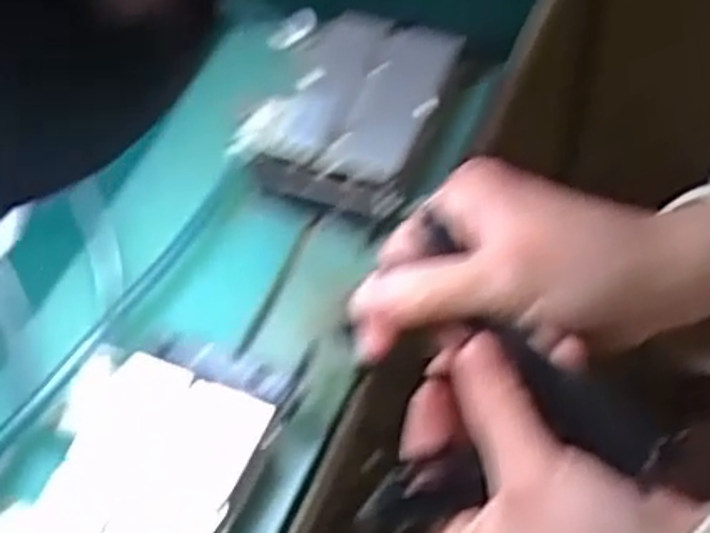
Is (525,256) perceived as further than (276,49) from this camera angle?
No

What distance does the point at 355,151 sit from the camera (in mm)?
399

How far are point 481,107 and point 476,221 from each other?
0.272ft

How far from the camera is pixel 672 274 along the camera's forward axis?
1.191 feet

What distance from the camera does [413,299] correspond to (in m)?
0.35

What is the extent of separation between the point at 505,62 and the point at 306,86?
8.9cm

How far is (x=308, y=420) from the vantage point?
1.167 ft

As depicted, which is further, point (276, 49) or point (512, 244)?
point (276, 49)

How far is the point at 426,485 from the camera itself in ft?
1.18

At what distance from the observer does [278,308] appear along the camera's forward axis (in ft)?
1.26

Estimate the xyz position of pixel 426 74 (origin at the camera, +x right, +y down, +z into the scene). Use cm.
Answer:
(2.8, -7.6, 41.6)

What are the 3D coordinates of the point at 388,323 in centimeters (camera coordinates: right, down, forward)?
(1.1, 1.9, 35.5)

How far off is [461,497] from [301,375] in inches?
2.77

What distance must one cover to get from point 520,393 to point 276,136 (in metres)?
0.13

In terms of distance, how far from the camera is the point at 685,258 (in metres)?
0.36

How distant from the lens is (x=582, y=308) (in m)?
0.36

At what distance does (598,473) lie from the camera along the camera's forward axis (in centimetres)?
33.9

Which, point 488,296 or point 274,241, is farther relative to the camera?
point 274,241

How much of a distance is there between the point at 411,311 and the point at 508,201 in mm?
54

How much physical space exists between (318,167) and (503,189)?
0.07m

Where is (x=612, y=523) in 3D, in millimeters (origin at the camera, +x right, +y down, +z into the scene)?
(78, 78, 326)
